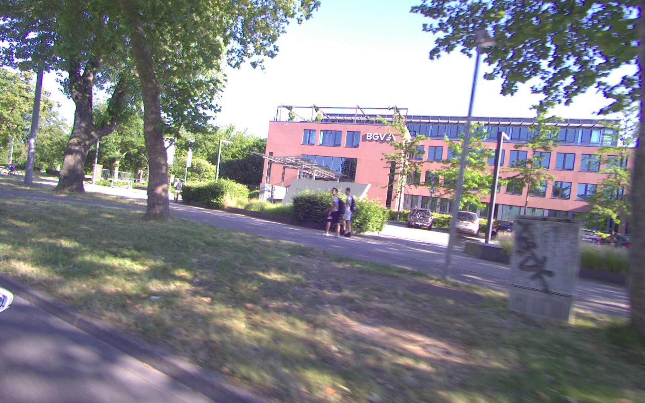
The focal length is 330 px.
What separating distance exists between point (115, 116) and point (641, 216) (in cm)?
2193

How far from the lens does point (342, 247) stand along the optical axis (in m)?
9.87

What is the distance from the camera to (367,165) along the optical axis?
4732 centimetres

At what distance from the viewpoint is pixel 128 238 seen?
765 centimetres

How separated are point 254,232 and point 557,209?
47.9 meters

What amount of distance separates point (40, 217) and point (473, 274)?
11.6 metres

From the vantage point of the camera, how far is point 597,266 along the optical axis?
9.17 meters

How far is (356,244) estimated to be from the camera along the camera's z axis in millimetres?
10882

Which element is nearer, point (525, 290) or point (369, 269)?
point (525, 290)

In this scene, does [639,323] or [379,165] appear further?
[379,165]

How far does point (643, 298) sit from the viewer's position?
3.65m

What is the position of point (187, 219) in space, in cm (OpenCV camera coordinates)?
(-509, 31, 1238)

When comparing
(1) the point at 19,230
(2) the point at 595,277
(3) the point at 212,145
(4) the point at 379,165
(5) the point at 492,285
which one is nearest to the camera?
(5) the point at 492,285

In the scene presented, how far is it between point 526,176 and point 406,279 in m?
27.8

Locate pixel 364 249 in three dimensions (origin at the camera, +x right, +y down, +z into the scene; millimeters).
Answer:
(1250, 1139, 10211)

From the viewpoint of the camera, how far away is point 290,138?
5191 centimetres

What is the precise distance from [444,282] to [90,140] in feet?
64.5

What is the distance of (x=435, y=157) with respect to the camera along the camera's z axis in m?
51.0

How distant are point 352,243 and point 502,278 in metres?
4.63

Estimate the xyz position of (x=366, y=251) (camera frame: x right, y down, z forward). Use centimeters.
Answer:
(125, 115, 975)

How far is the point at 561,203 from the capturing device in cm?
4468

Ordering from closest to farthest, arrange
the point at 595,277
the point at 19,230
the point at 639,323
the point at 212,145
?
1. the point at 639,323
2. the point at 19,230
3. the point at 595,277
4. the point at 212,145

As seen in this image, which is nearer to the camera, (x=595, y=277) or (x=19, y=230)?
(x=19, y=230)
